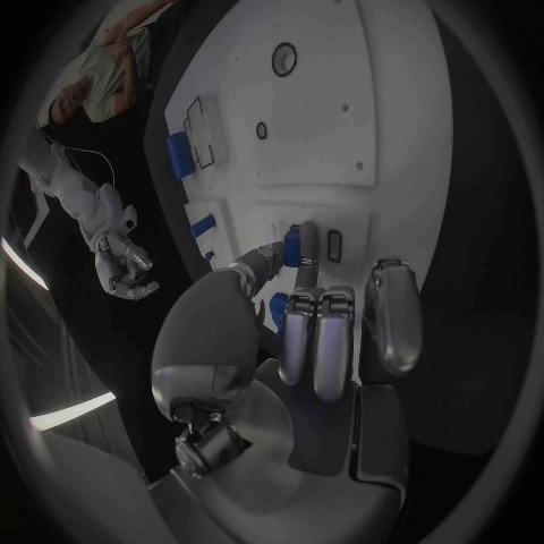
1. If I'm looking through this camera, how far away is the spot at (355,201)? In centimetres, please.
About 10.2 cm.
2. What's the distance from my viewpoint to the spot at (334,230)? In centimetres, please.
About 11.6 cm.
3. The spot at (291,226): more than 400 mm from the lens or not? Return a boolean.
False
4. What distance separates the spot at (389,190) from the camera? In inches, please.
About 3.2 in.
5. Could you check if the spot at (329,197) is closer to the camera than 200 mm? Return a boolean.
True
